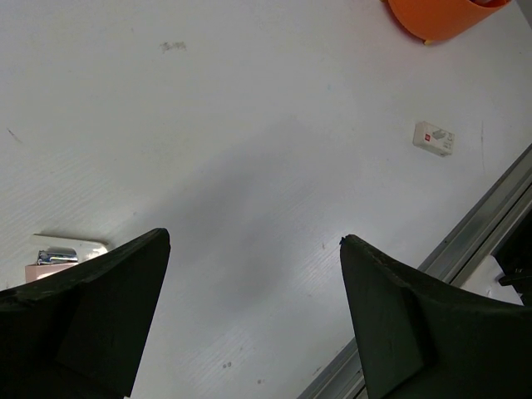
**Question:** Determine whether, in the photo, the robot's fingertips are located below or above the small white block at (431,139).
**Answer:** Below

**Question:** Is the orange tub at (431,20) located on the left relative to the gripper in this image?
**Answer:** No

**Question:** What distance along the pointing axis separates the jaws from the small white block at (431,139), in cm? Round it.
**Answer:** 26 cm

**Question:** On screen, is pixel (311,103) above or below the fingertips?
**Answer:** Above

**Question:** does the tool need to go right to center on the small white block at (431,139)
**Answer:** Yes

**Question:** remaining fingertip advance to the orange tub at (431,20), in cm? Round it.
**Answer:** 36 cm

